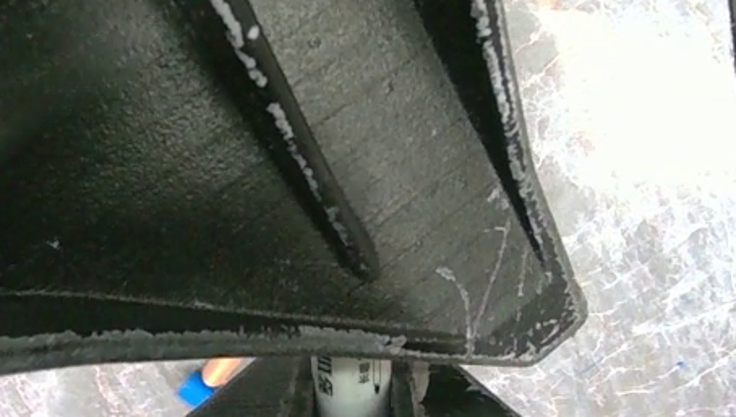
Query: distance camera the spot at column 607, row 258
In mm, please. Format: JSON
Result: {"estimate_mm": 294}
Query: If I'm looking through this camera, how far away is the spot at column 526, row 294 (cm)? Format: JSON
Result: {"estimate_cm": 9.1}
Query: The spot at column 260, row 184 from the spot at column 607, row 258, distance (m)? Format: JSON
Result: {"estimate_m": 0.251}
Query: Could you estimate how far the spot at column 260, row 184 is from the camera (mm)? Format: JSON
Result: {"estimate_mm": 71}
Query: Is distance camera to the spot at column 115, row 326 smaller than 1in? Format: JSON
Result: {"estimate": false}
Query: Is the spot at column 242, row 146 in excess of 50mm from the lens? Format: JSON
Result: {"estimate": true}
